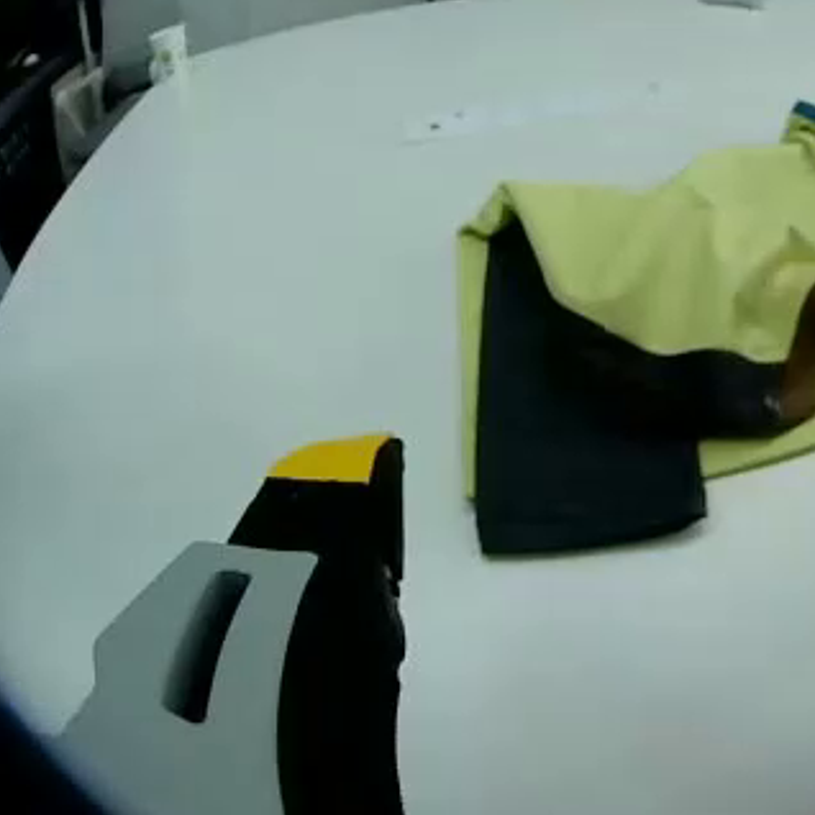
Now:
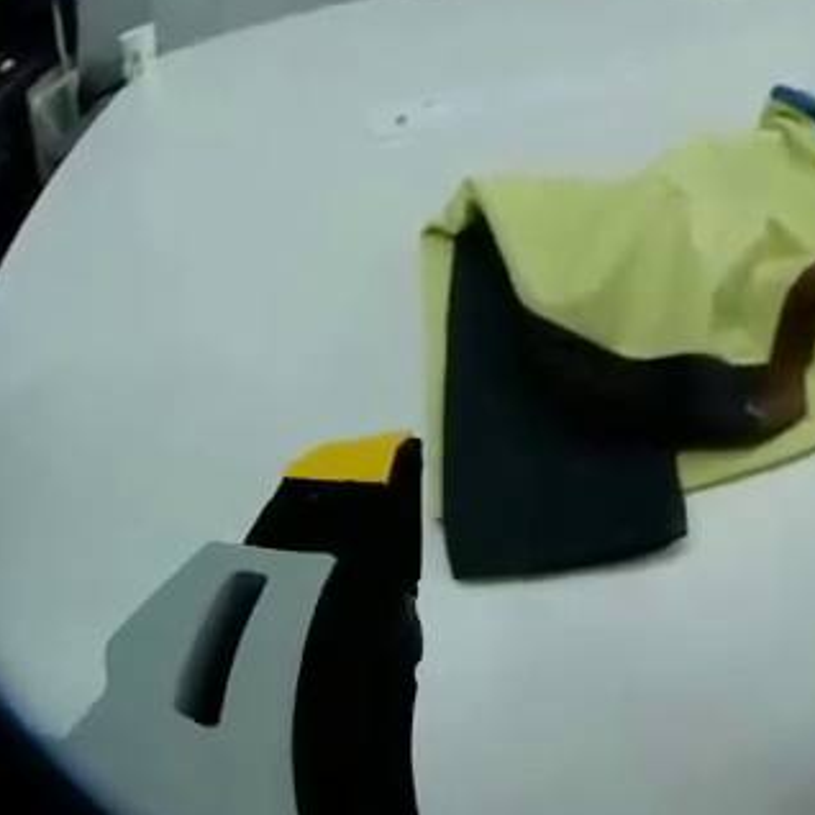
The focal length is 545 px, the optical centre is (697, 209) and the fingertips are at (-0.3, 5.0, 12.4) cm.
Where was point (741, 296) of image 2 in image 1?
[762, 298]
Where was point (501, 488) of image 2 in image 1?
[530, 470]
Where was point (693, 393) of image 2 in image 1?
[715, 386]
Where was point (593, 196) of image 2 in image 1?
[622, 202]
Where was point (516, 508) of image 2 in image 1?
[544, 489]
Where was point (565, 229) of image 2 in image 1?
[596, 232]
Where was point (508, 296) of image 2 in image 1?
[542, 293]
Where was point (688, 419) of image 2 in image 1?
[709, 410]
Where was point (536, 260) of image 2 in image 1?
[568, 260]
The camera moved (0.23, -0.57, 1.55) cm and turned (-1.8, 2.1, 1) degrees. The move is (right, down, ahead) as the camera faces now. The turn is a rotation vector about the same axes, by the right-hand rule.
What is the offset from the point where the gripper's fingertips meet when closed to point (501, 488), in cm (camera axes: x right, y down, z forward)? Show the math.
Match in image 1: (530, 470)
Lens distortion: too large to triangulate
Depth by eye ~ 17.3 cm
Right of the camera ~ -7.2 cm
Down from the camera ~ 10.3 cm
Offset = (right, down, depth) - fingertips = (-7.2, 10.3, 17.3) - (-0.3, 5.0, 12.4) = (-6.9, 5.3, 4.9) cm
Would the fingertips close on that exact spot? no
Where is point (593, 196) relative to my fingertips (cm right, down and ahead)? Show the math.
Match in image 1: (622, 202)
Lens distortion: small
Corrected for the turn = (622, 202) rotated by (1.8, -2.1, -1) degrees = (601, 186)
Disparity in y = 186 - 196 = -10 px
Pixels from centre = 186 - 209 = -23 px
Depth = (focal length * move down - pixels from centre * move ahead) / disparity = (545 * (-0.57) - (-23) * 1.55) / (-10) = (-310.65 - (-35.65)) / (-10) = -275 / (-10) = 27.5 cm
Right of the camera = (x - centre x) * depth / focal length = (593 - 697) * 27.5 / 545 = -5.2 cm
Down from the camera = (y - centre y) * depth / focal length = (196 - 209) * 27.5 / 545 = -0.7 cm
Offset = (right, down, depth) - fingertips = (-5.2, -0.7, 27.5) - (-0.3, 5.0, 12.4) = (-4.9, -5.7, 15.1) cm
Would the fingertips close on that exact spot? no
